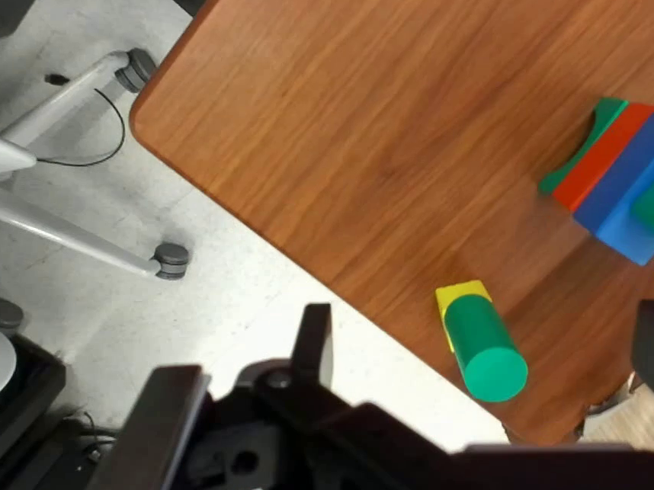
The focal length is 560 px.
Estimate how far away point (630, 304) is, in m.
0.346
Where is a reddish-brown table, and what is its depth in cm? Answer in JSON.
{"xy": [361, 136], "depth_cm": 30.3}
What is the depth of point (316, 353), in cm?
12.6
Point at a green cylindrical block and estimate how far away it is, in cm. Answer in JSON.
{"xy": [486, 350], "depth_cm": 24.9}
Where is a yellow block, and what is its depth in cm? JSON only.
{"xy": [459, 291], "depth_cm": 32.5}
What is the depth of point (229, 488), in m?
0.115
